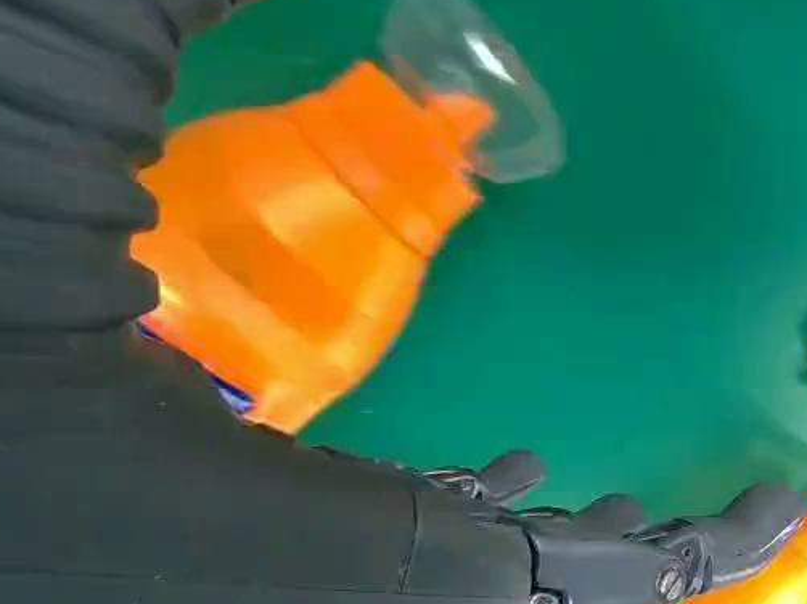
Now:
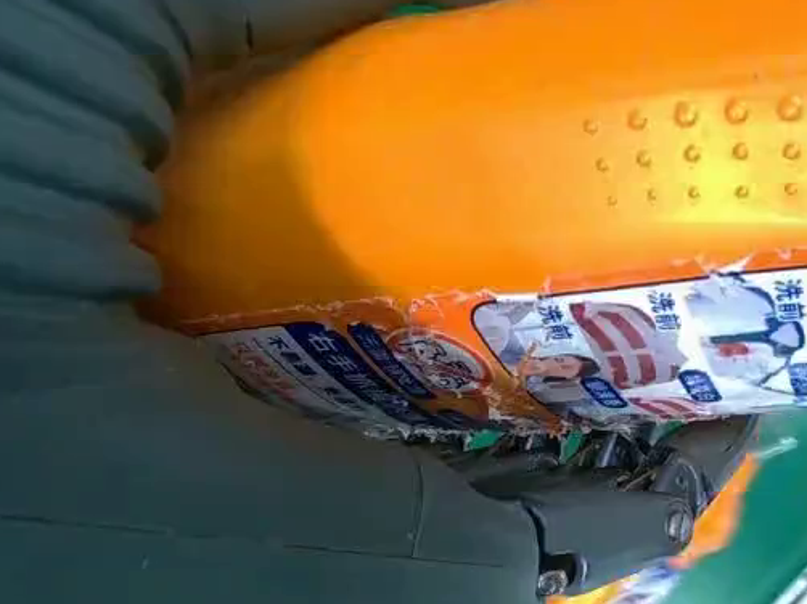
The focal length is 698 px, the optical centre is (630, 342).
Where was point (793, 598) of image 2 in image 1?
out of view
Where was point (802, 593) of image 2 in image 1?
out of view
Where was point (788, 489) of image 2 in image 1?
out of view
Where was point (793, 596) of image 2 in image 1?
out of view
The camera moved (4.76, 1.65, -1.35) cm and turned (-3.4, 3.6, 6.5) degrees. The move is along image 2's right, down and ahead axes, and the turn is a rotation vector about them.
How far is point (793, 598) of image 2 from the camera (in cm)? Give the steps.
Same point in image 1: out of view, so can't triangulate
Estimated depth ≈ 73.8 cm
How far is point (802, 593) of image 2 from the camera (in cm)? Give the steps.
Same point in image 1: out of view, so can't triangulate
Estimated depth ≈ 73.7 cm
